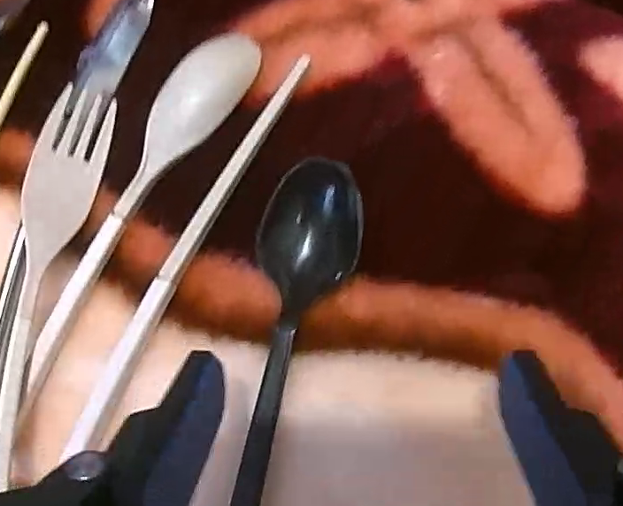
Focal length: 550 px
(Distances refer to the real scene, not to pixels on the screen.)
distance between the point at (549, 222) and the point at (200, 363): 11 centimeters
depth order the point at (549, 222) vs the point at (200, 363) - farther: The point at (549, 222)
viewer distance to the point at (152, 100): 18 centimeters
